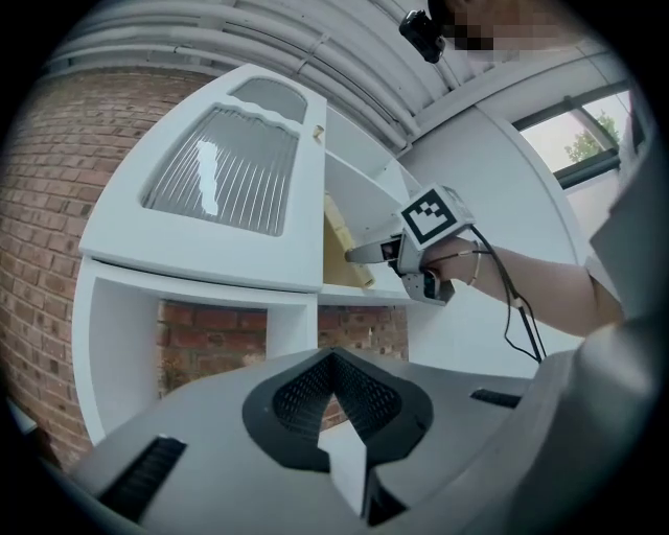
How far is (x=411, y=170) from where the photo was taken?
1240 mm

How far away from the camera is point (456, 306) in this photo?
0.603 meters

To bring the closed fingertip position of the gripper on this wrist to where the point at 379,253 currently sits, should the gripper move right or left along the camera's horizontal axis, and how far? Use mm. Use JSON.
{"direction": "right", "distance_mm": 61}

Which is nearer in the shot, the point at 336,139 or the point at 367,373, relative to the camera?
the point at 367,373

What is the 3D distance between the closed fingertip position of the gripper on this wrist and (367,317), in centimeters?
65.5

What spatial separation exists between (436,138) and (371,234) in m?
1.336

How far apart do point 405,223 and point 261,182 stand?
20.7cm

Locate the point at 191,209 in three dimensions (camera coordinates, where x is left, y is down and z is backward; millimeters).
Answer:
(163, -67, -137)

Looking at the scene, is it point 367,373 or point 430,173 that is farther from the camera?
point 430,173

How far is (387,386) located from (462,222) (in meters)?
0.180

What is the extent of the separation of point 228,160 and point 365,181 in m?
0.346

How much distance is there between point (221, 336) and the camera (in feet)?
1.161

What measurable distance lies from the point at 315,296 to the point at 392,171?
0.701 metres

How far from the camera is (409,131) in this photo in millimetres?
1038

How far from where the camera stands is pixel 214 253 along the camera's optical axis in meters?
0.142

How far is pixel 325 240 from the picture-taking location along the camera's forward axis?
1.083ft

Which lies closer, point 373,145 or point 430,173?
point 373,145

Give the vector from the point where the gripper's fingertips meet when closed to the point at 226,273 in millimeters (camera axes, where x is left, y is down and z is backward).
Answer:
(121, -48, -36)

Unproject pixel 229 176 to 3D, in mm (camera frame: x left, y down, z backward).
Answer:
(142, -124, -171)

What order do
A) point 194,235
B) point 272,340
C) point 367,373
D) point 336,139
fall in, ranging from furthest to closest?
point 336,139 > point 272,340 > point 194,235 > point 367,373

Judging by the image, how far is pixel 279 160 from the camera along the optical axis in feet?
0.738

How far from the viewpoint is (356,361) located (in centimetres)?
8.6

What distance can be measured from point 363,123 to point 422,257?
1.334 meters

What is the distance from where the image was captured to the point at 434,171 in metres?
1.069

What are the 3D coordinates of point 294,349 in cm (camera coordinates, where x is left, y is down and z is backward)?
(6.1, 12.2, -21.6)

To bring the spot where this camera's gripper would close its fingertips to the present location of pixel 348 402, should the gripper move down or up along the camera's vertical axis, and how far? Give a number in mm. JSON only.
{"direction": "down", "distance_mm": 31}

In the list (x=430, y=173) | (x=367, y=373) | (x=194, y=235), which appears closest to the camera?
(x=367, y=373)
